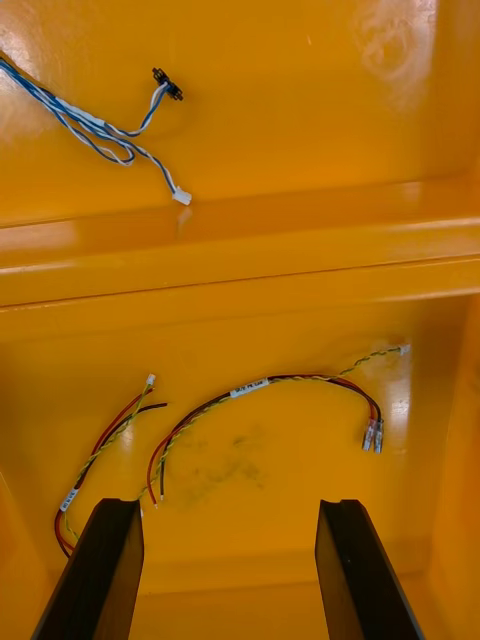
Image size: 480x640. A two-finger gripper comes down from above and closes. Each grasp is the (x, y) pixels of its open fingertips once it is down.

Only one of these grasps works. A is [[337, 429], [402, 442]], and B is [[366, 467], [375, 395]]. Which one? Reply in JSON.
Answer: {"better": "A", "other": "slips"}

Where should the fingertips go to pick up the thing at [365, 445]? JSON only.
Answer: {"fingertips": [[345, 432], [396, 431]]}

